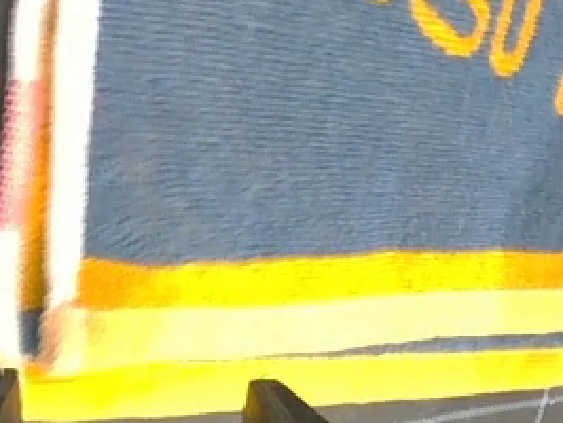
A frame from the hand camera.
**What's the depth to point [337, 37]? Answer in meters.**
Around 0.187 meters.

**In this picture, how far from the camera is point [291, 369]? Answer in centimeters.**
Around 21.0 centimeters.

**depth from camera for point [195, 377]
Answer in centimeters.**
Around 18.9 centimeters.

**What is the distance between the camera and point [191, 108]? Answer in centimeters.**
Around 16.6 centimeters.

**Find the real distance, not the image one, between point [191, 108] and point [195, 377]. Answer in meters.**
Around 0.063 meters.

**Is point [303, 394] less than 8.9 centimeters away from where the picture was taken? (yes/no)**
No.

